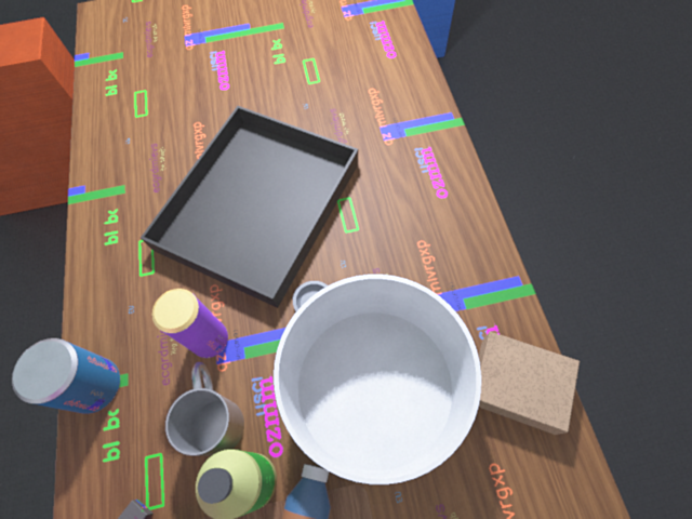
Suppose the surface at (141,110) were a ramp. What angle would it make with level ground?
0°.
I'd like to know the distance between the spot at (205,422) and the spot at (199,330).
14cm.
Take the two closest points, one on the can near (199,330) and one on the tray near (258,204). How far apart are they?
5cm.
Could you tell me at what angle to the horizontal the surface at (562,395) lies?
0°.
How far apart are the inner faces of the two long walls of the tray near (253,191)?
22cm.
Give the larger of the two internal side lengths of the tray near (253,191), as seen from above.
27cm.
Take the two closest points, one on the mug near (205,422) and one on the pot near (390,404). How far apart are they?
6cm.
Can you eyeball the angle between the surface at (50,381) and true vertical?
90°.
